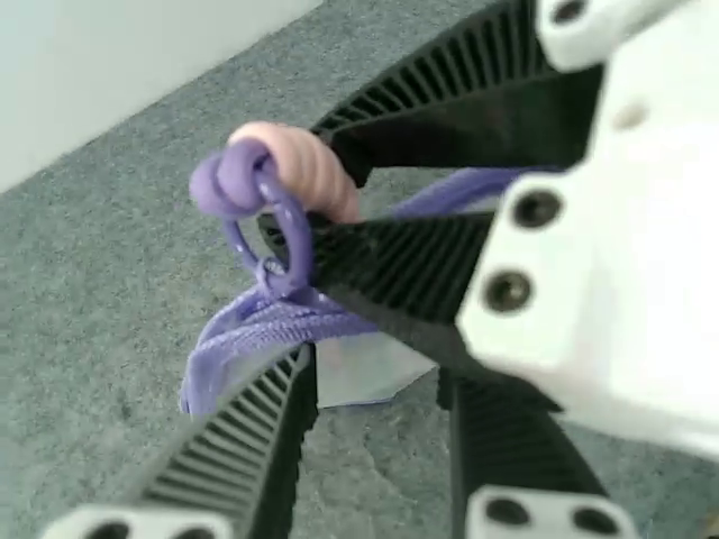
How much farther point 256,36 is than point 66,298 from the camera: 0.09 m.
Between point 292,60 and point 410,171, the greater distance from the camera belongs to point 292,60.
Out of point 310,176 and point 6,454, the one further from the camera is point 6,454.
